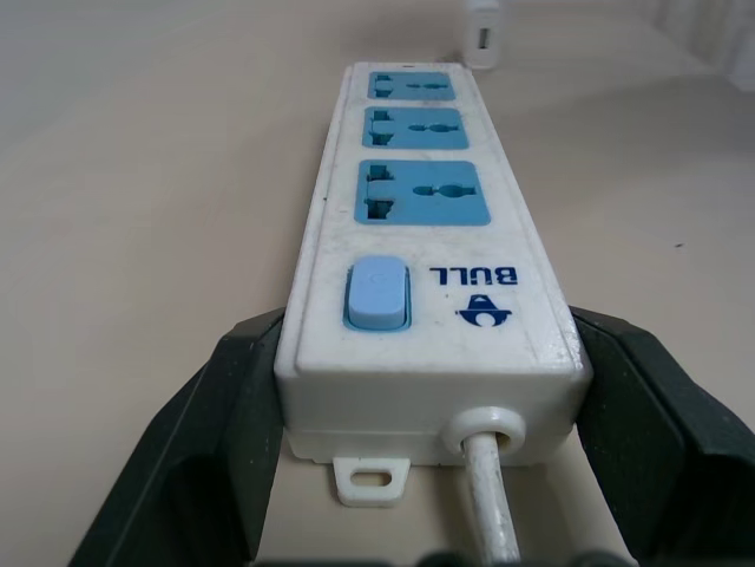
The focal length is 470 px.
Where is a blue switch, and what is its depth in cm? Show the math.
Location: (379, 286)
Edge pixels: (347, 292), (407, 292)
Apparent size = 407 - 347 = 60 px
Physical size ~ 1.1 cm
Depth = focal length * physical size / apparent size = 470 * 1.1 / 60 = 8.6 cm
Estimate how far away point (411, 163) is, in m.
0.133
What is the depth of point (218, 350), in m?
0.079
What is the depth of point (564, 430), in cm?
9.1
